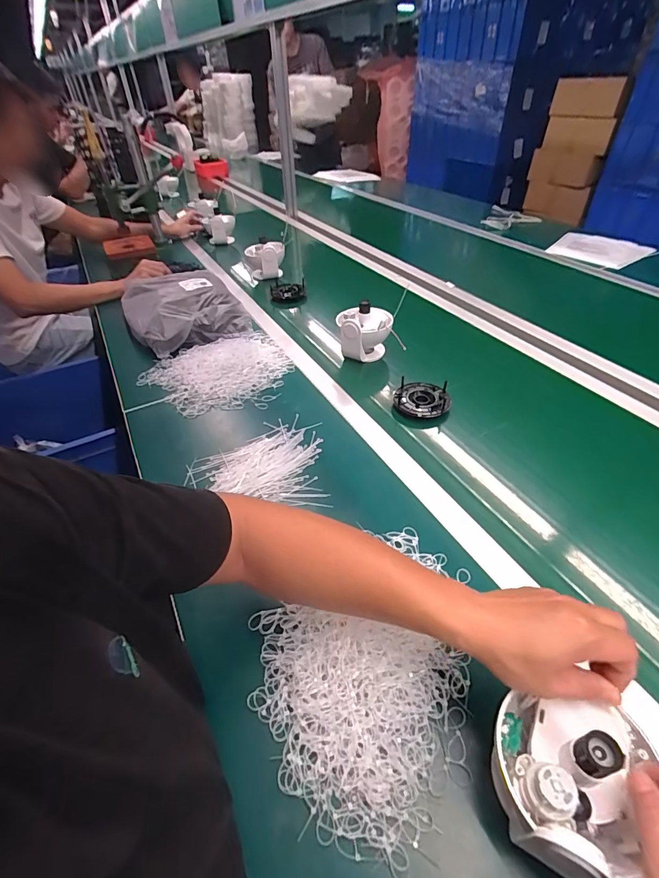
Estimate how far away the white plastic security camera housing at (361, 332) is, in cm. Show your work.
Edges: (364, 301), (364, 363)
Real span ≈ 13.0 cm
Apparent span = 363 - 301 = 62 px
Focal length ≈ 410 px
Distance from the camera = focal length * real span / apparent span = 410 * 13.0 / 62 = 86.0 cm
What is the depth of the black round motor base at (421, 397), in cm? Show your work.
Edges: (392, 399), (450, 399)
Real span ≈ 10.7 cm
Apparent span = 450 - 392 = 58 px
Distance from the camera = focal length * real span / apparent span = 410 * 10.7 / 58 = 75.6 cm
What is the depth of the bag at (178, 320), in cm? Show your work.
Edges: (129, 331), (235, 297)
Real span ≈ 27.3 cm
Apparent span = sqrt((235 - 129)^2 + (331 - 297)^2) = 111 px
Distance from the camera = focal length * real span / apparent span = 410 * 27.3 / 111 = 100.8 cm
